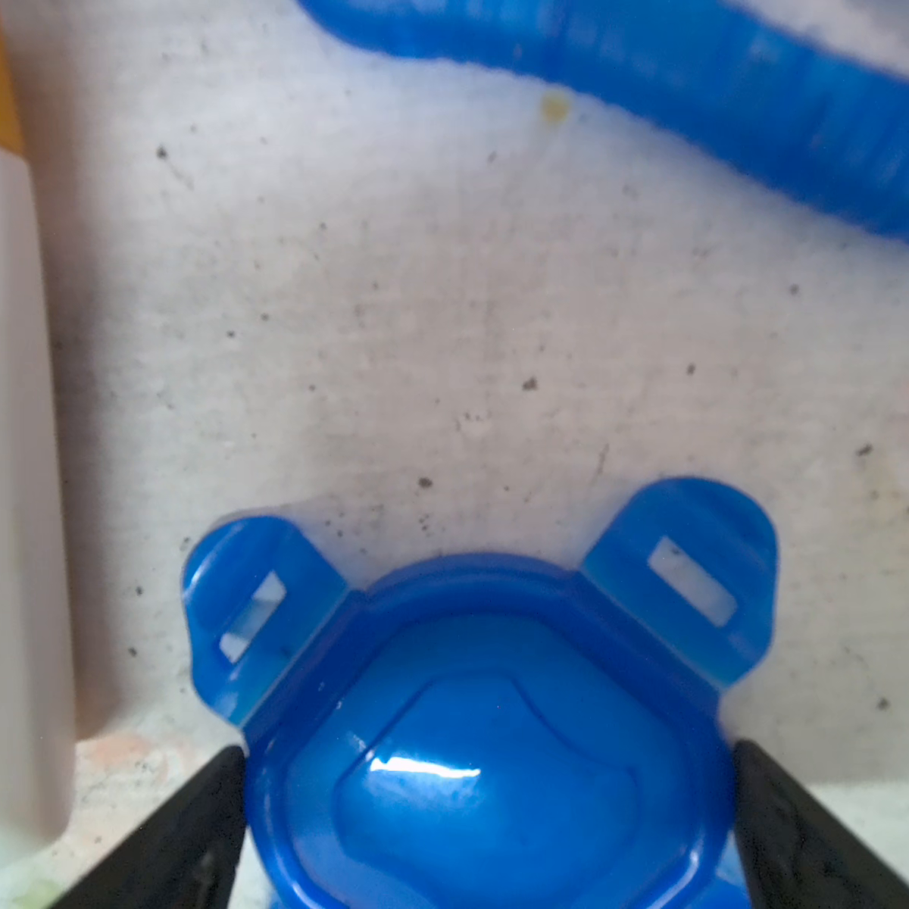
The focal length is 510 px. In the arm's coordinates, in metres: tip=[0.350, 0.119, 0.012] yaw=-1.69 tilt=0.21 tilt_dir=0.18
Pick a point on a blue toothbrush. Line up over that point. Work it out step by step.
Blue toothbrush: at (754, 126)
Where the gripper would land: (487, 765)
Error right in the picture: about 0.033 m
Error up in the picture: about 0.097 m
Picture right, in the arm's axes = (cos(yaw), sin(yaw)) = (cos(-1.69), sin(-1.69)) = (-0.119, -0.993)
Picture up, in the arm's axes = (-sin(yaw), cos(yaw)) = (0.993, -0.119)
Move = error right * picture right + error up * picture up = 0.033 * (-0.119, -0.993) + 0.097 * (0.993, -0.119) = (0.092, -0.044) m
Target = tip + move = (0.350, 0.119) + (0.092, -0.044) = (0.442, 0.075) m
Distance to move = sqrt(0.092^2 + (-0.044)^2) = 0.102 m
Lined up before the move (within 0.02 m)? 0.102 >= 0.02, so no
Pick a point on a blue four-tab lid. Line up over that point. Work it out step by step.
Blue four-tab lid: at (478, 693)
Where the gripper would land: (487, 765)
Error right in the picture: about -0.001 m
Error up in the picture: about 0.021 m
Picture right, in the arm's axes = (cos(yaw), sin(yaw)) = (cos(-1.69), sin(-1.69)) = (-0.119, -0.993)
Picture up, in the arm's axes = (-sin(yaw), cos(yaw)) = (0.993, -0.119)
Move = error right * picture right + error up * picture up = -0.001 * (-0.119, -0.993) + 0.021 * (0.993, -0.119) = (0.021, -0.002) m
Target = tip + move = (0.350, 0.119) + (0.021, -0.002) = (0.371, 0.117) m
Distance to move = sqrt(0.021^2 + (-0.002)^2) = 0.021 m
Lined up before the move (within 0.02 m)? 0.021 >= 0.02, so no
